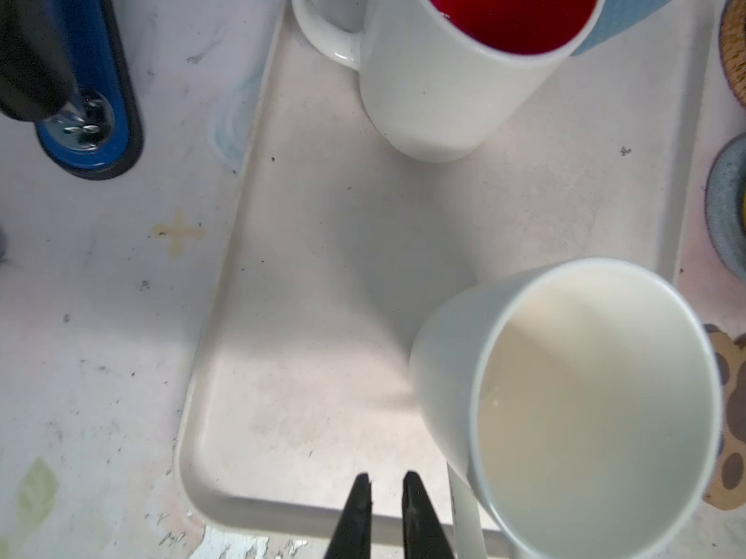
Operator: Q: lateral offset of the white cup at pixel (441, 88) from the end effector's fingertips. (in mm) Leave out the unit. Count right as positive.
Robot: 24
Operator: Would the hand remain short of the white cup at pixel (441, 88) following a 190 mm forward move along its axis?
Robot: No.
